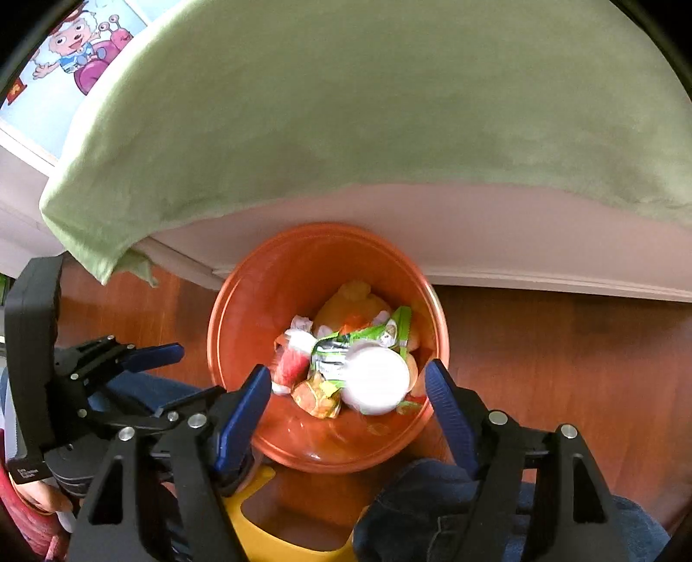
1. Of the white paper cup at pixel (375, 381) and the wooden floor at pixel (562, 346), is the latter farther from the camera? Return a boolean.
true
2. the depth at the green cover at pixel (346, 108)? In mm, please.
The camera is 106 millimetres from the green cover at pixel (346, 108).
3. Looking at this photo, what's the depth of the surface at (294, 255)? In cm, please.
The camera is 29.0 centimetres from the surface at (294, 255).
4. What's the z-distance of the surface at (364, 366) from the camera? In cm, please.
About 28.7 centimetres.
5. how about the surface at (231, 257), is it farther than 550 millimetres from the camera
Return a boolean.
false
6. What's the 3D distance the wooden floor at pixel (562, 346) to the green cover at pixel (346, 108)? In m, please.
roughly 0.548 metres
